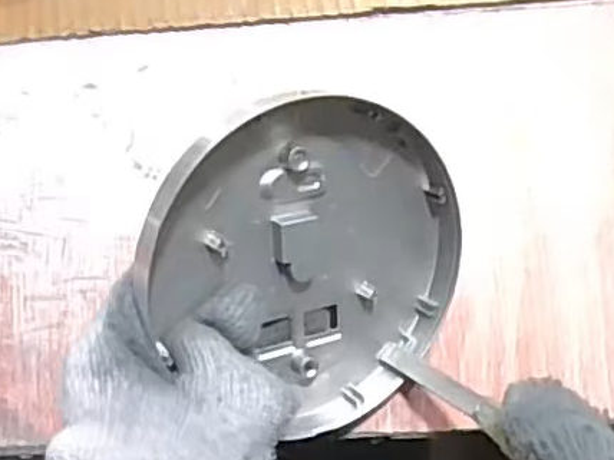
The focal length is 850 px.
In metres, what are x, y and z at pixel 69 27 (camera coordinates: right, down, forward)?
(-0.111, -0.094, 0.405)

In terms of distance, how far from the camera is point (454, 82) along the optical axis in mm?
393

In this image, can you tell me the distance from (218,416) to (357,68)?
0.181 metres

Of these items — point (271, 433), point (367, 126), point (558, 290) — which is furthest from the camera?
point (558, 290)

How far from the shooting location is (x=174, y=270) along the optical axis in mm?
312

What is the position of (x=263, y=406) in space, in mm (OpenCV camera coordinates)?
(-16, 64, 305)

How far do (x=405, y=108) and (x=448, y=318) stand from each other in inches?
3.83

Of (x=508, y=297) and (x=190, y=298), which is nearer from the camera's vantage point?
(x=190, y=298)

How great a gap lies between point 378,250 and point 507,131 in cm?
8.6

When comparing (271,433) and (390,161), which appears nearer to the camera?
(271,433)

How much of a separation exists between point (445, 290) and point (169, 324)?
0.123 m

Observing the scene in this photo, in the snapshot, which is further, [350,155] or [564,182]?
[564,182]

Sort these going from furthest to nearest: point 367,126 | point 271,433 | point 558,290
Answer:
point 558,290, point 367,126, point 271,433

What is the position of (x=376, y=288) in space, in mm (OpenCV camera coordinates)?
(30, 26, 366)

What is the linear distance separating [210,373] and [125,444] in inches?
1.50

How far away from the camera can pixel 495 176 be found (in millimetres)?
386

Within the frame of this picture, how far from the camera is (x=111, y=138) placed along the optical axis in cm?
39.6

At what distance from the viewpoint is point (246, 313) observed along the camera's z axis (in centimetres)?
32.1

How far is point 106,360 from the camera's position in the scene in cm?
29.5

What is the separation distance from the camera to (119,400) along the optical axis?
11.39 inches

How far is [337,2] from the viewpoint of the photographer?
397 millimetres

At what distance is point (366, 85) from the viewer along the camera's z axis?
15.45 inches

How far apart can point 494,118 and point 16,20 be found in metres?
0.227
